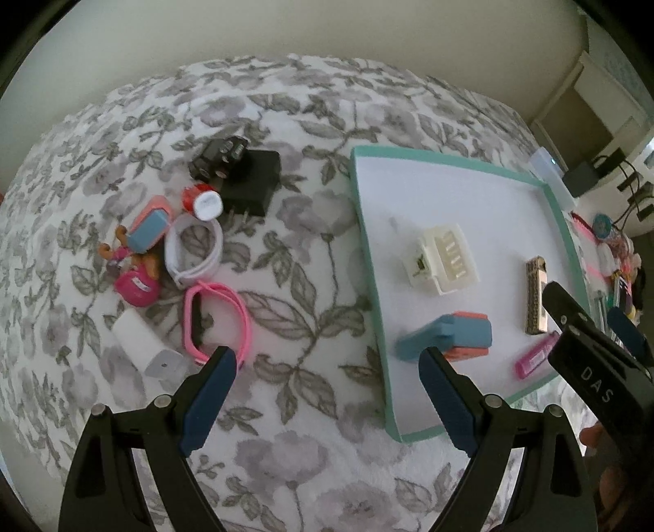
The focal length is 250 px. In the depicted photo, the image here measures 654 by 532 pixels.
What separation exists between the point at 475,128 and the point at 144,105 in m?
0.515

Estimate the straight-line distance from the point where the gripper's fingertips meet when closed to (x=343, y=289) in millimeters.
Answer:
67

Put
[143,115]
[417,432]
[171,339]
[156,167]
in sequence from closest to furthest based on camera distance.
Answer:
[417,432]
[171,339]
[156,167]
[143,115]

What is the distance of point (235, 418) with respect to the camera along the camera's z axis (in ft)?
0.506

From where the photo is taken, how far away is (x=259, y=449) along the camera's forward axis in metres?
0.149

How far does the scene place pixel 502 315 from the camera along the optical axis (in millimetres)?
193

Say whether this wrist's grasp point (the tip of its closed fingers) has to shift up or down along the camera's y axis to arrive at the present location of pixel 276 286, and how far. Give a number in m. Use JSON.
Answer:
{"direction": "up", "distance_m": 0.031}

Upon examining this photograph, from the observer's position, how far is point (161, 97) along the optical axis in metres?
0.249

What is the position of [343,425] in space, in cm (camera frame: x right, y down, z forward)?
(1.3, 10.4, 16.0)

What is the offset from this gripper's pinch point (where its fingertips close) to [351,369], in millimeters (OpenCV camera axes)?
(19, 29, 43)

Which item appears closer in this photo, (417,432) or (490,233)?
(417,432)

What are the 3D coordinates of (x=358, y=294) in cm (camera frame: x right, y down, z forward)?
(2.5, 1.0, 19.0)

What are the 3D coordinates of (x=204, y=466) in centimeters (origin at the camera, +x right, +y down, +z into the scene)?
(-9.4, 14.3, 13.8)

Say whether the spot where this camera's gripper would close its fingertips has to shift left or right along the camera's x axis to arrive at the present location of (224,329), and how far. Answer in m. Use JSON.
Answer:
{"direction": "left", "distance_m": 0.075}

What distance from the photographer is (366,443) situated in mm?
157

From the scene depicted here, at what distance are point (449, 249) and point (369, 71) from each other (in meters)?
0.333

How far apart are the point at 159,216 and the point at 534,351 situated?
34.5cm

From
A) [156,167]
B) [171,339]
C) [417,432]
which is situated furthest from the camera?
[156,167]

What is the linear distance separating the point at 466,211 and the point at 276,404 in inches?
9.67

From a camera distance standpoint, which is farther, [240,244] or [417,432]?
[240,244]

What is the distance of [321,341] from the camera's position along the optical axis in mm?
177

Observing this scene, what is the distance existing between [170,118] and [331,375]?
0.356 meters

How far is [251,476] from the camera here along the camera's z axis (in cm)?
14.1

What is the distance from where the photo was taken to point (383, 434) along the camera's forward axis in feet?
0.525

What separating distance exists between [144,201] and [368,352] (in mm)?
253

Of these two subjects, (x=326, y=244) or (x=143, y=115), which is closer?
(x=326, y=244)

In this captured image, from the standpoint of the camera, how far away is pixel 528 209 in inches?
9.39
